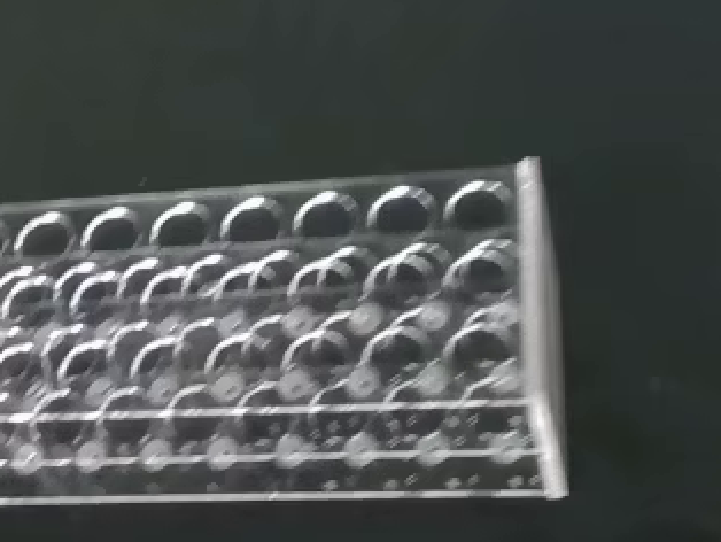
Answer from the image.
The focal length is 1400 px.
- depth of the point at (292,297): 446 millimetres
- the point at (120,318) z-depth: 460 millimetres
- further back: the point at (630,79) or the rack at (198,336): the point at (630,79)
